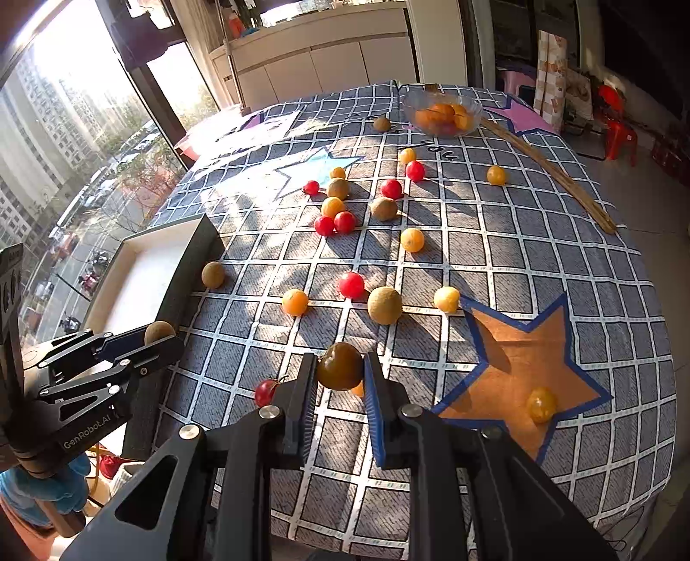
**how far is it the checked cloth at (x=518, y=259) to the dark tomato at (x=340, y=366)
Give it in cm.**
Roughly 19.0 cm in a straight line.

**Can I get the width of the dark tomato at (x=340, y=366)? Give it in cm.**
2.0 cm or so.

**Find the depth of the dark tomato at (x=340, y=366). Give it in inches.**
Roughly 4.2 in.

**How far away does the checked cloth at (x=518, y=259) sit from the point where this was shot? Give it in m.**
Roughly 0.195 m from the viewpoint.

